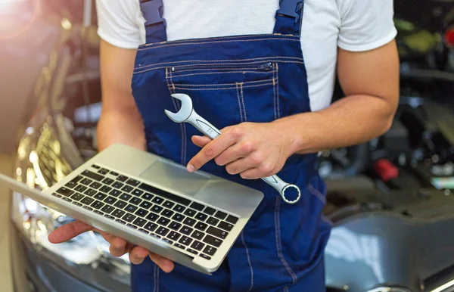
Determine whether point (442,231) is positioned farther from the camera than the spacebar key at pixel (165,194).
Yes.
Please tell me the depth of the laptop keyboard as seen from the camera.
39.8 in.
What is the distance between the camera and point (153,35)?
42.0 in.
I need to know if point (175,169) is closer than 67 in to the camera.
Yes.
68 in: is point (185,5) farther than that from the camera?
No.
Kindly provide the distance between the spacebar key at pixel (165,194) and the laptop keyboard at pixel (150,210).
1.6 in.
